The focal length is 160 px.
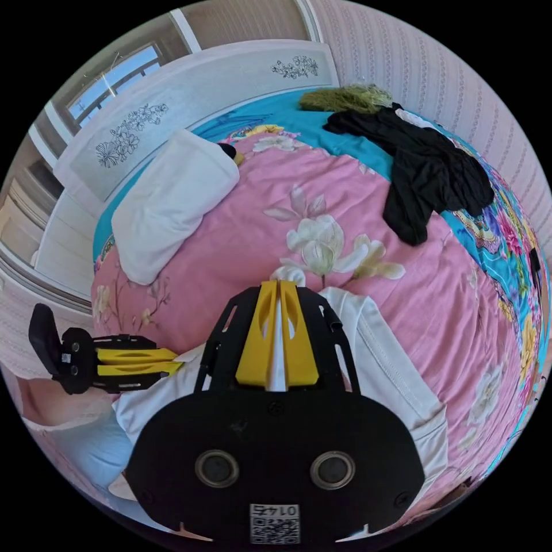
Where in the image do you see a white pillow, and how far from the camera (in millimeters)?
[172,201], 252 millimeters

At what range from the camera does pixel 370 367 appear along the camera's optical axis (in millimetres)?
189

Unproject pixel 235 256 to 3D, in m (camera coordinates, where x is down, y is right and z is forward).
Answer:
(-0.047, -0.075, 0.282)

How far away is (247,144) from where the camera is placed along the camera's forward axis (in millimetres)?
425

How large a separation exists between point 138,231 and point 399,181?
57.7cm

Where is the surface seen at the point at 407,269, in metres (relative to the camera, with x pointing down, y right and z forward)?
(-0.020, 0.205, 0.206)

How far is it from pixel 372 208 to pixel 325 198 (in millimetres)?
96

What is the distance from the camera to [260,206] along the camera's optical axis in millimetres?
304

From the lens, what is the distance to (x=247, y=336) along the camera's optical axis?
0.248ft

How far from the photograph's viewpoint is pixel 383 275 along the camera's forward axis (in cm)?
21.6

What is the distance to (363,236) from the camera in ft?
0.808

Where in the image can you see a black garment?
[431,172]

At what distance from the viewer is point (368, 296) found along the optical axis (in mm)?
203

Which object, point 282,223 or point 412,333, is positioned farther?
point 282,223

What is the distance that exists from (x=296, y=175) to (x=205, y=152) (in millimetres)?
201

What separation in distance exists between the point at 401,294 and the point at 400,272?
0.033 metres

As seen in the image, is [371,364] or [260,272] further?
[260,272]

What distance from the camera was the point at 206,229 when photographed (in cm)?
31.8
